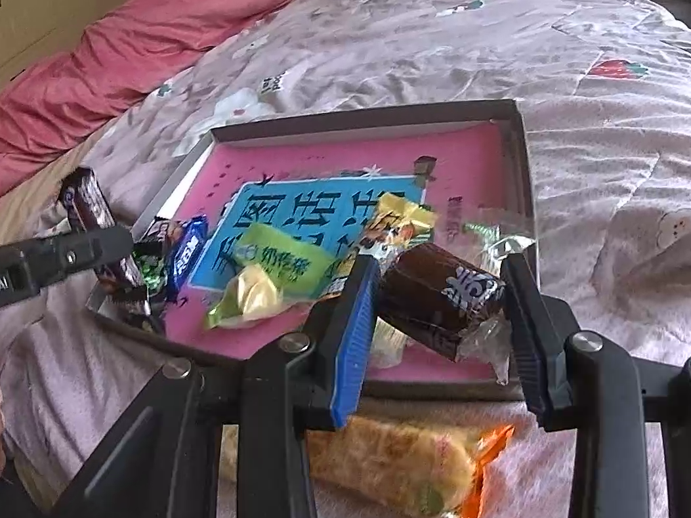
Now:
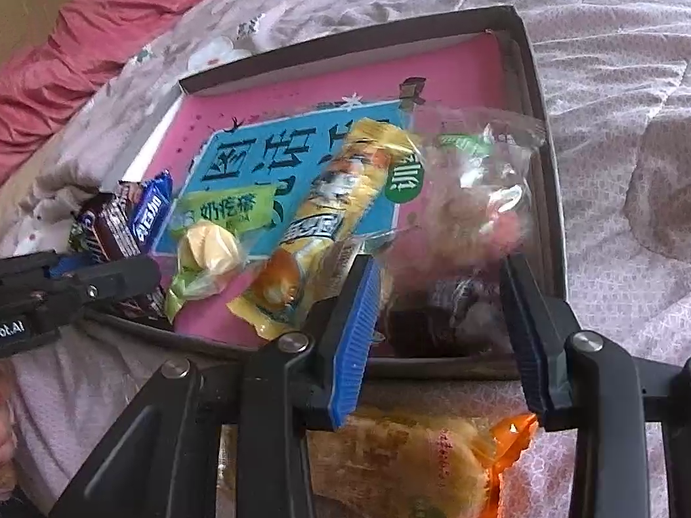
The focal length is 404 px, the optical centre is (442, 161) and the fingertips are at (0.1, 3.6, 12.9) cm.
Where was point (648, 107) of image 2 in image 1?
[619, 197]
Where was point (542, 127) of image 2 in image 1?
[530, 215]
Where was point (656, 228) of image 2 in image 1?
[618, 295]
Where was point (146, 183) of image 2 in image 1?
[185, 223]
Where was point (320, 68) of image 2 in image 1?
[343, 137]
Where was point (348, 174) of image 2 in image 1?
[383, 243]
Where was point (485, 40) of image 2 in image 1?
[489, 127]
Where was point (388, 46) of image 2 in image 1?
[404, 125]
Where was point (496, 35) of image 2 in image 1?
[498, 124]
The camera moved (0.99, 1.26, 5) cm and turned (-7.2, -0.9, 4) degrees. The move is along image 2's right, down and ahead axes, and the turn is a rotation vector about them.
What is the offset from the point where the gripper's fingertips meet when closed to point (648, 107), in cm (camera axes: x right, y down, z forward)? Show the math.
In image 1: (619, 197)
Lens distortion: too large to triangulate
Depth ≈ 18.8 cm
Right of the camera ≈ 10.7 cm
Down from the camera ≈ -2.8 cm
Offset = (right, down, depth) − fingertips = (10.7, -2.8, 18.8) − (0.1, 3.6, 12.9) = (10.6, -6.4, 5.9) cm
Between the fingers? no
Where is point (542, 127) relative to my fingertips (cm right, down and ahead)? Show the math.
In image 1: (530, 215)
Lens distortion: small
With the camera's turn undone = (530, 215) rotated by (7.2, 0.9, -4) degrees = (538, 158)
Shift in y = 158 − 127 = 31 px
Pixels from centre = 158 − 161 = -3 px
Depth = (focal length × move down − pixels from centre × move ahead) ÷ shift = (404 × 1.26 − (-3) × 5) ÷ 31 = (509.04 − (-15)) ÷ 31 = 524.04 ÷ 31 = 16.9 cm
Right of the camera = (x − centre x) × depth ÷ focal length = (542 − 442) × 16.9 ÷ 404 = 4.2 cm
Down from the camera = (y − centre y) × depth ÷ focal length = (127 − 161) × 16.9 ÷ 404 = -1.4 cm
Offset = (right, down, depth) − fingertips = (4.2, -1.4, 16.9) − (0.1, 3.6, 12.9) = (4.1, -5.0, 4.0) cm
Between the fingers? no
